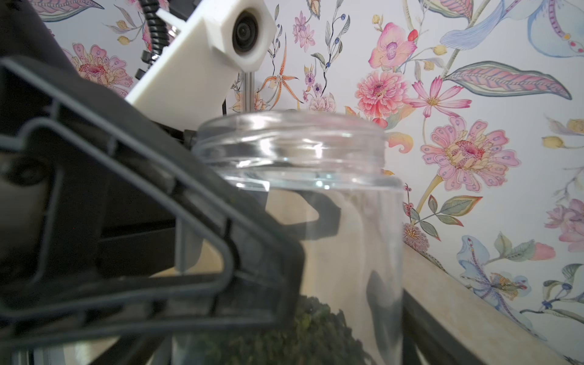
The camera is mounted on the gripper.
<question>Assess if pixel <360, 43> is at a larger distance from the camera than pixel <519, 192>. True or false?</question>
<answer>true</answer>
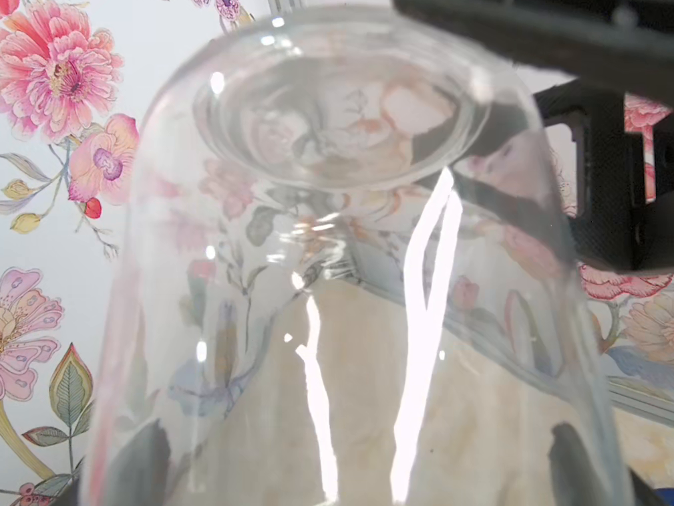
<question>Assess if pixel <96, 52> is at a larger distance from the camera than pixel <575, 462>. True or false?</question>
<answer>true</answer>
